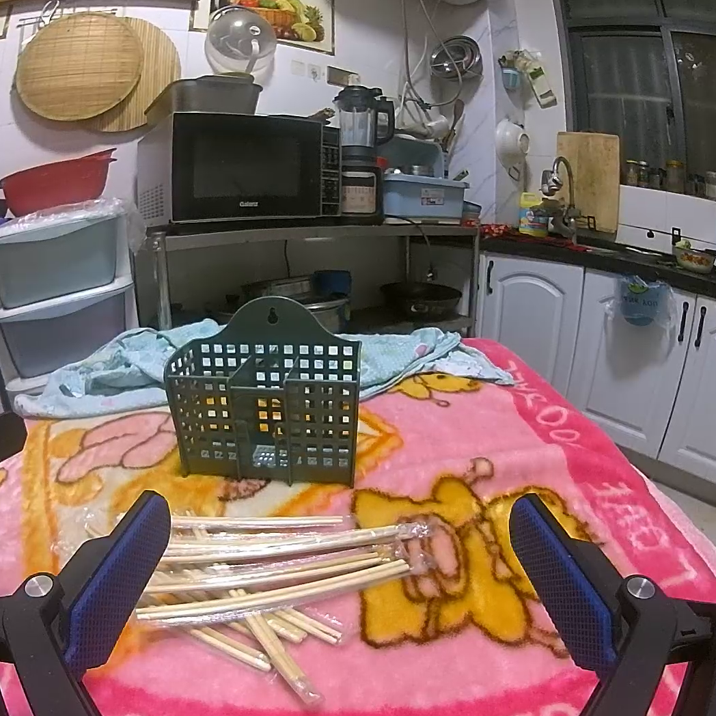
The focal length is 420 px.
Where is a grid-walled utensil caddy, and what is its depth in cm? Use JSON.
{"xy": [262, 397], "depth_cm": 35.5}
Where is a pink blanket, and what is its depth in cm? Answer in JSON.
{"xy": [451, 690], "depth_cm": 18.7}
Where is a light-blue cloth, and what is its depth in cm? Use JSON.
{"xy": [121, 375], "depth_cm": 55.8}
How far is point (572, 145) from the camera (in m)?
1.474
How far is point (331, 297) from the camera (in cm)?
117.6
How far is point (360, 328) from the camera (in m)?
1.370
